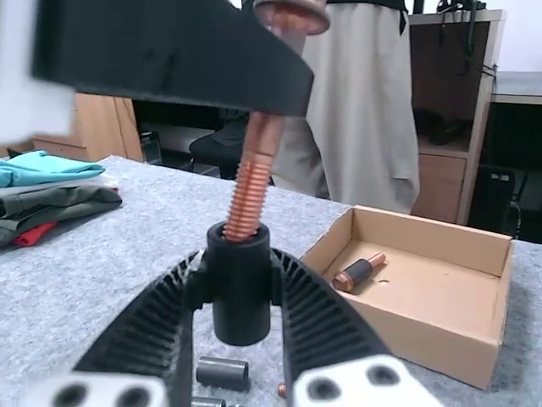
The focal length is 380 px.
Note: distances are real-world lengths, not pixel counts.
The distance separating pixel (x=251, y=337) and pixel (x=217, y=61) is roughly 9 centimeters.
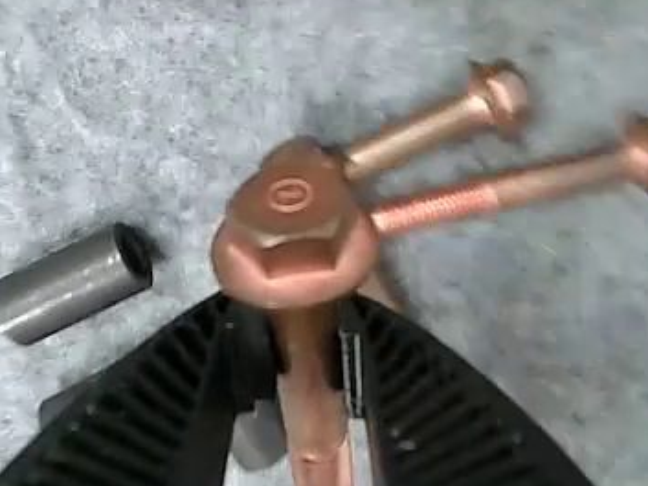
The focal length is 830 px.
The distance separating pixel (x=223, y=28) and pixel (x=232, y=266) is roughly 9 centimeters.
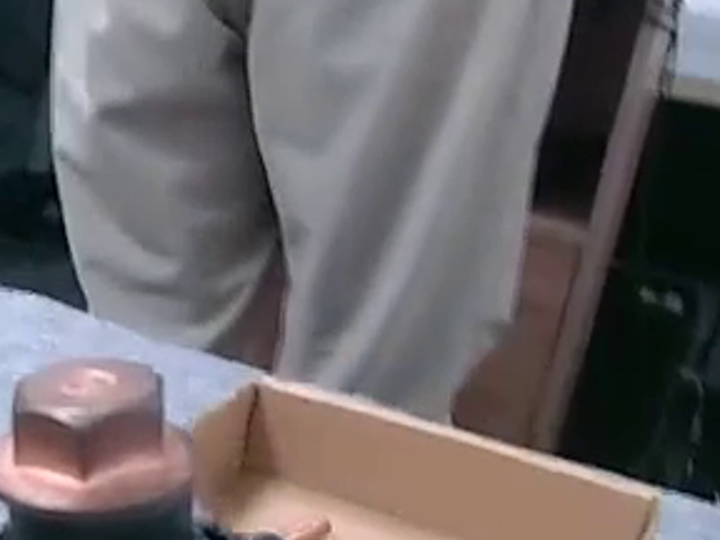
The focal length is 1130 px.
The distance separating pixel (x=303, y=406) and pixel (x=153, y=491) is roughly 31 centimeters.
